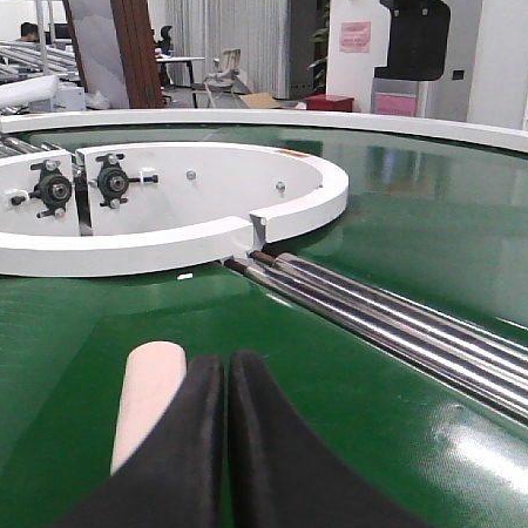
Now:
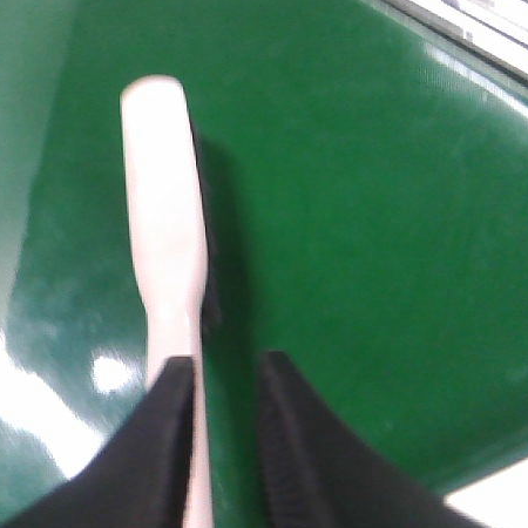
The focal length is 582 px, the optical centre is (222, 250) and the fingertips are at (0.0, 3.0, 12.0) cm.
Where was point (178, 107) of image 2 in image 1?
[177, 359]
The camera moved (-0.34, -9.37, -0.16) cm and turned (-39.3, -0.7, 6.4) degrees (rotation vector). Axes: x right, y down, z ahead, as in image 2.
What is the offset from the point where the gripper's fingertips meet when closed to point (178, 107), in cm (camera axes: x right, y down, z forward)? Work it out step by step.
In image 1: (177, 359)
Lens distortion: small
With the camera's turn undone = (177, 359) rotated by (39.3, 0.7, -6.4) degrees = (169, -63)
Shift in y = -63 - 107 = -170 px
Pixels from centre = -63 - 250 = -313 px
Depth = (focal length · move down - pixels from centre · move ahead) / shift = (582 · (-9.37) - (-313) · (-0.16)) / (-170) = (-5453.34 - 50.08) / (-170) = -5503.42 / (-170) = 32.4 cm
Right of the camera = (x - centre x) · depth / focal length = (178 - 222) · 32.4 / 582 = -2.4 cm
Down from the camera = (y - centre y) · depth / focal length = (107 - 250) · 32.4 / 582 = -8.0 cm
Offset = (right, down, depth) - fingertips = (-2.4, -8.0, 32.4) - (0.0, 3.0, 12.0) = (-2.4, -11.0, 20.4) cm
Between the fingers? no
